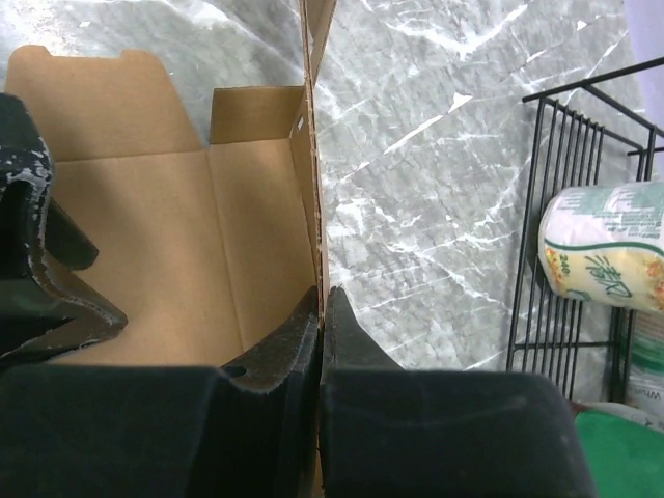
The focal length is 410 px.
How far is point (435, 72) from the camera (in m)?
0.298
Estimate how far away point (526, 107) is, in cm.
35.6
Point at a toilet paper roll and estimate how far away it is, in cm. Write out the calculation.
Location: (600, 251)
Opposite edges: (601, 187), (601, 302)
Span in the image = 302 - 187 = 115 px
True span ≈ 9.1 cm
Distance = focal length × true span / span in the image = 410 × 9.1 / 115 = 32.4 cm
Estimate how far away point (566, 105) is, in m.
0.388
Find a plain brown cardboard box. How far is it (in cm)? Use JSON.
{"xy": [209, 236], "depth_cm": 21.5}
